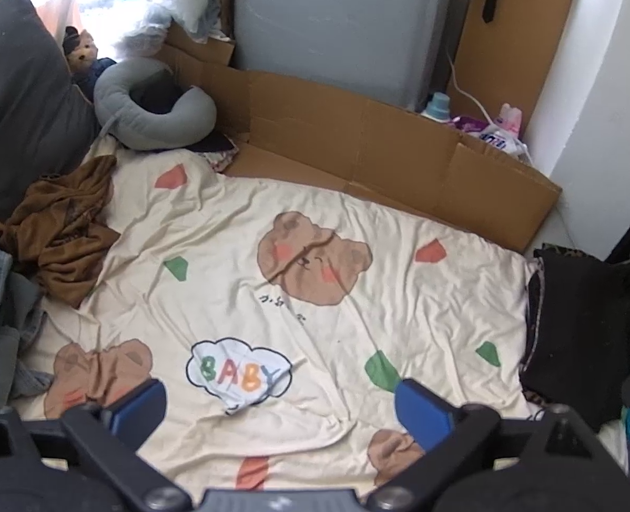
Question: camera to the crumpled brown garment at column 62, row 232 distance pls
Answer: 58.9 cm

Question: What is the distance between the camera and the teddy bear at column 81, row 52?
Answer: 68.8 cm

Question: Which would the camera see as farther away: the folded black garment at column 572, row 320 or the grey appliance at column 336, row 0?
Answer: the grey appliance

